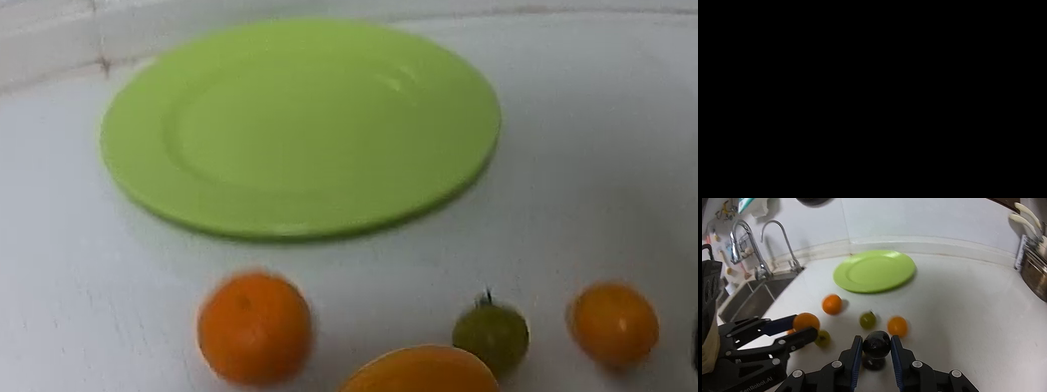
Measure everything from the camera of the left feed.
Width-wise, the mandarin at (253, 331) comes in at 4.0cm.
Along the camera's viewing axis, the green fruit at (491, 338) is 21.3cm out.
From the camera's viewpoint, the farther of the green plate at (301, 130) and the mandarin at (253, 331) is the green plate.
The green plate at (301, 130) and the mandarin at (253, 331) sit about 16.1cm from each other.
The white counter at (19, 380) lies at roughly 20.6cm from the camera.
